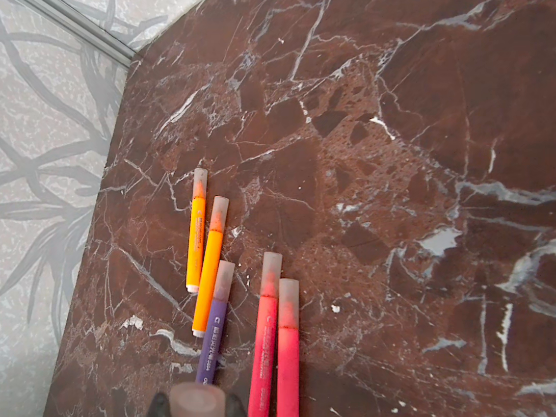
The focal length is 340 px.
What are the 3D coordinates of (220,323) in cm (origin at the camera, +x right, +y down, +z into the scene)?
(-5.5, 10.1, 31.5)

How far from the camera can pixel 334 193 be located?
29.6 centimetres

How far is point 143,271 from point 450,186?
13.50 inches

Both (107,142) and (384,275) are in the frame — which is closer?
(384,275)

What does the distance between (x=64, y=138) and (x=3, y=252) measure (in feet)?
0.75

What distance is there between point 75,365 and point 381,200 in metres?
0.48

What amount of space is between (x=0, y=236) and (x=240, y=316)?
0.48 m

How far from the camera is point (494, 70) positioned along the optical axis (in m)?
0.26

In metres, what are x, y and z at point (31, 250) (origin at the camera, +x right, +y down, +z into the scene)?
(-0.445, 0.072, 0.538)

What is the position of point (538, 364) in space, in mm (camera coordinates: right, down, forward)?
(121, 71, 204)

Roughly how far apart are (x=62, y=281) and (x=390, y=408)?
58.6 centimetres

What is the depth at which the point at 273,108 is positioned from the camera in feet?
1.20

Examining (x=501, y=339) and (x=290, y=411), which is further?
(x=290, y=411)

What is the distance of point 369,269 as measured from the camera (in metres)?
0.26

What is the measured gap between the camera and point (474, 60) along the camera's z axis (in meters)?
0.27

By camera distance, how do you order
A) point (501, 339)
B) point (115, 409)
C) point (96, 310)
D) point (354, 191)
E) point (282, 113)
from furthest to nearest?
point (96, 310)
point (115, 409)
point (282, 113)
point (354, 191)
point (501, 339)

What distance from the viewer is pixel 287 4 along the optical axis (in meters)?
0.40

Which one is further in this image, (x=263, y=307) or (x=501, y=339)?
(x=263, y=307)

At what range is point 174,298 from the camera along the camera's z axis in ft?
1.23

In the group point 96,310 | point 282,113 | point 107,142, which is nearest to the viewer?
point 282,113

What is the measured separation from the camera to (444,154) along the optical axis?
25.8 centimetres

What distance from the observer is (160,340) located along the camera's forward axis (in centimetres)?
36.7

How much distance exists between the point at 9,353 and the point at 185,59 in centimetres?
55.2
